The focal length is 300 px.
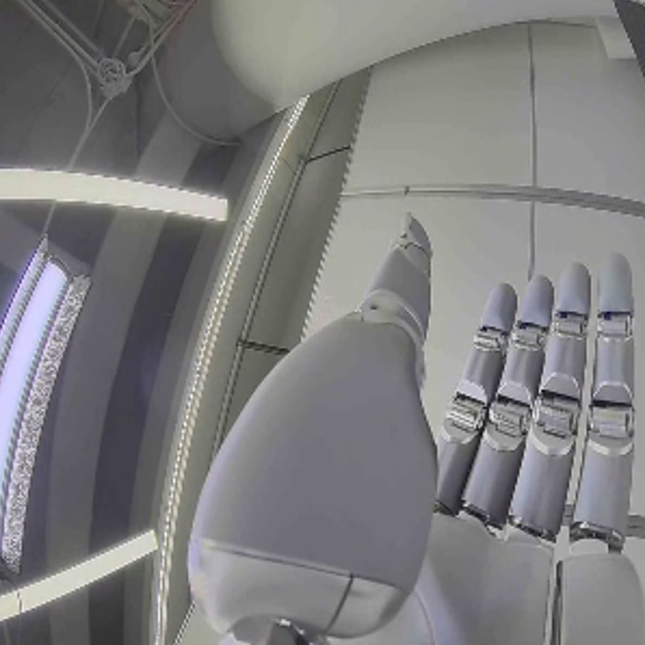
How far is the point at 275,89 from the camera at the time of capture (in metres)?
1.554

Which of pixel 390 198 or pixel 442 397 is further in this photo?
pixel 390 198

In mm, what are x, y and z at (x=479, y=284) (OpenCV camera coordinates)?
(487, -102, 830)

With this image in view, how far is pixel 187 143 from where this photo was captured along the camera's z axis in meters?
1.937

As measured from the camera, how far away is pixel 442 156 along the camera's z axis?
3.432 feet

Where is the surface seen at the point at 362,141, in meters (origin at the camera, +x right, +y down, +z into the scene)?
(0.171, -0.730, 1.378)

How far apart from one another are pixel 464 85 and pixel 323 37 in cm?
69.0

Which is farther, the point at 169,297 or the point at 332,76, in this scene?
the point at 169,297

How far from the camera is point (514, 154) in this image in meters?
0.847

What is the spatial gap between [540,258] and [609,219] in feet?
0.884

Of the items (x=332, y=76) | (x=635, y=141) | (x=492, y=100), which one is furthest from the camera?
(x=332, y=76)

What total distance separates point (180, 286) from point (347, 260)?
4.097 ft

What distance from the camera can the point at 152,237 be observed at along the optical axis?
5.748 feet

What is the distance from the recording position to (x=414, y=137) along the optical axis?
3.833ft

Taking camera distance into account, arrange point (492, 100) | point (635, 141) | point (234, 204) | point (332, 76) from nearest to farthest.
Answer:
point (635, 141)
point (492, 100)
point (332, 76)
point (234, 204)

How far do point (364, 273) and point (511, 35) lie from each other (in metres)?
1.188

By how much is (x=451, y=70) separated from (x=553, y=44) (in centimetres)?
50.4

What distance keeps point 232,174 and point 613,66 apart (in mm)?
2205

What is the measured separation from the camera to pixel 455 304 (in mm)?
865

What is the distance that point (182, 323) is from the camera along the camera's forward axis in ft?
5.816

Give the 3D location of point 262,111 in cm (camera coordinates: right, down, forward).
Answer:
(-42.3, -106.2, 172.5)

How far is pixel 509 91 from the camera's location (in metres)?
0.917

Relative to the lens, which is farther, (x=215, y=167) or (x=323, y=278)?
(x=215, y=167)
